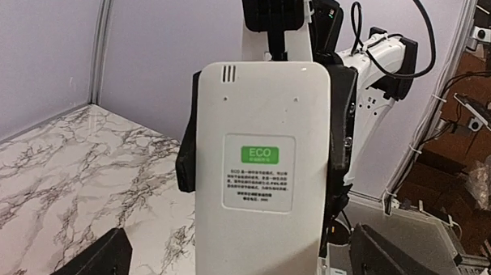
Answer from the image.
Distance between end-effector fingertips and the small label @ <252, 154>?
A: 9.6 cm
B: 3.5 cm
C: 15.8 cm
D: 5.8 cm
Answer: B: 3.5 cm
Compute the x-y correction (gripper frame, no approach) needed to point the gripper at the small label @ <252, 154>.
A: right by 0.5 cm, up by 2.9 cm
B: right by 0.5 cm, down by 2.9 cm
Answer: A: right by 0.5 cm, up by 2.9 cm
